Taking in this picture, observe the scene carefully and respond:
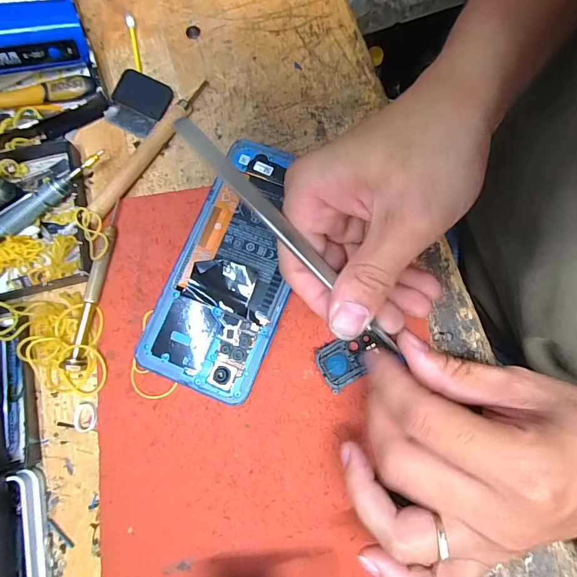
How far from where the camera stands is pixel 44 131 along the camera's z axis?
26.6cm

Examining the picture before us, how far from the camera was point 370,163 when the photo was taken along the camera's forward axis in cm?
16.0

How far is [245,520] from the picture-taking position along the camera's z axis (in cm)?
21.0

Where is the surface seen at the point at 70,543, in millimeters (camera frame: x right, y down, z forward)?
(-124, 144, 216)

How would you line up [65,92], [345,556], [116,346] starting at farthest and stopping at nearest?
1. [65,92]
2. [116,346]
3. [345,556]

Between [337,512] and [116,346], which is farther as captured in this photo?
[116,346]

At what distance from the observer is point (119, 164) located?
10.41 inches

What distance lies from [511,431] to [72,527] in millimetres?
237

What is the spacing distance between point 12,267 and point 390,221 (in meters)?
0.236

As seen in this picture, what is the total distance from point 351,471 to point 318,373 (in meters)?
0.057

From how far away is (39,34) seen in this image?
9.58 inches

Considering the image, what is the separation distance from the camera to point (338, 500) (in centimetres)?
21.0

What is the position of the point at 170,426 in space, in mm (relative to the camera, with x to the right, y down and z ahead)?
(-69, 81, 223)

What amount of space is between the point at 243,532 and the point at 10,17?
1.114 ft

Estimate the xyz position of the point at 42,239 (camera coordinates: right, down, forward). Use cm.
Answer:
(-16.1, -3.2, 25.0)

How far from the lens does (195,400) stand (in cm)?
22.6

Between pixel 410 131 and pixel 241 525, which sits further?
pixel 241 525

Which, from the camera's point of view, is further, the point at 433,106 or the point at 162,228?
the point at 162,228

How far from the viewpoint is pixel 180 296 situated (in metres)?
0.230

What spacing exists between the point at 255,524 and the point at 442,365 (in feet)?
0.437

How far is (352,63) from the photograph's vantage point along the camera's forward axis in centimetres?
27.1

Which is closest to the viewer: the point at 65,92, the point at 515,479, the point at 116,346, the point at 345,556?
the point at 515,479

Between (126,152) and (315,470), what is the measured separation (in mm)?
242
